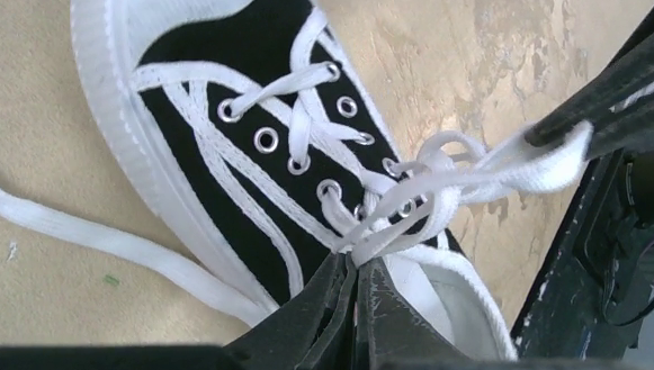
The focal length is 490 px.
Q: Quick one: depth of pixel (306,125), in centimetres? Reply in plain English.
A: Seen from the camera, pixel (306,125) lies at a depth of 18.7 cm.
Q: If I'm looking through this camera, how far away is pixel (638,191), in centimetres? Reply in plain English.
A: Measured from the camera, pixel (638,191) is 36.4 cm away.
Q: How far from the camera would you say pixel (295,219) is, in centimetres? Reply in plain English.
A: The z-distance from the camera to pixel (295,219) is 18.2 cm.
Q: What's the z-distance of pixel (298,321) from the camera, in centimetres? Reply in plain English.
A: Pixel (298,321) has a depth from the camera of 9.0 cm.
Q: Depth reading at pixel (202,297), in centimetres? Reply in plain English.
A: Pixel (202,297) has a depth from the camera of 20.6 cm.
Q: What depth does the camera see pixel (24,79) at, in centimetres? Reply in plain English.
A: In camera coordinates, pixel (24,79) has a depth of 18.6 cm.
Q: Range to pixel (517,120), in centimetres? Reply in plain English.
A: Pixel (517,120) is at a depth of 33.4 cm.
